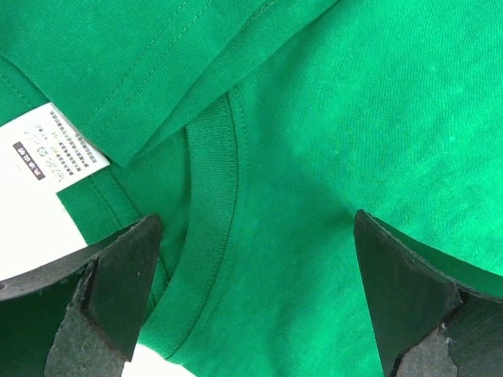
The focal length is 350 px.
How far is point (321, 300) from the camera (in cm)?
16.4
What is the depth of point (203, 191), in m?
0.141
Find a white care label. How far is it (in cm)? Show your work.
Location: (51, 152)
Endpoints: (34, 110), (72, 183)
Apparent size = √((72 - 34)² + (183 - 110)²) = 82 px
Real size ≈ 3.1 cm
Depth = focal length · real size / apparent size = 350 · 3.1 / 82 = 13.2 cm
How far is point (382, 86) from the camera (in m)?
0.138
